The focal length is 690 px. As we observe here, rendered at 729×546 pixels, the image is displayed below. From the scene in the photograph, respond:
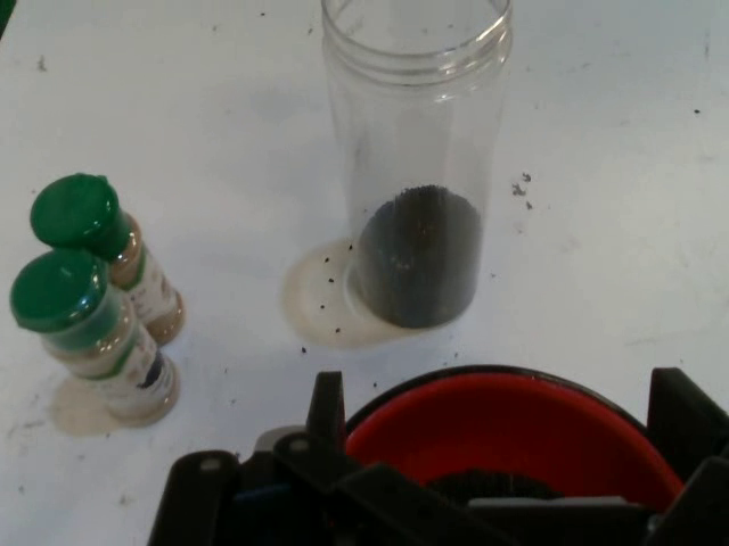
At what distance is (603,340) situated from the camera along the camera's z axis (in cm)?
34.8

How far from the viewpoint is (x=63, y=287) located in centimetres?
26.9

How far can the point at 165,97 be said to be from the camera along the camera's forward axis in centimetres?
46.8

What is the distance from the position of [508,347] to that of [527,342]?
0.033ft

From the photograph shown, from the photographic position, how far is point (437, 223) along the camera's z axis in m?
0.285

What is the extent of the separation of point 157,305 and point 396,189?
0.494 feet

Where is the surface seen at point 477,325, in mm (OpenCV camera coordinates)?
(59, 28, 359)

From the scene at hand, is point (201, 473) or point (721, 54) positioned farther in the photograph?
point (721, 54)

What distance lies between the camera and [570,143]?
0.417 meters

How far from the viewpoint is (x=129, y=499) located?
0.326 metres

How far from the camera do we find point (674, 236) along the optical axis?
0.377 metres

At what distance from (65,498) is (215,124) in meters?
0.242

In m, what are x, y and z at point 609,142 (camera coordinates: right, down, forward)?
(0.147, -0.078, 0.415)

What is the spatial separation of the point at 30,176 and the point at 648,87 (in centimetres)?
39.3

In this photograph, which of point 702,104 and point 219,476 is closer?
point 219,476

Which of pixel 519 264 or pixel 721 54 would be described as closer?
pixel 519 264

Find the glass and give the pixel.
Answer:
(127, 354)

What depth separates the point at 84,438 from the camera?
0.344 metres
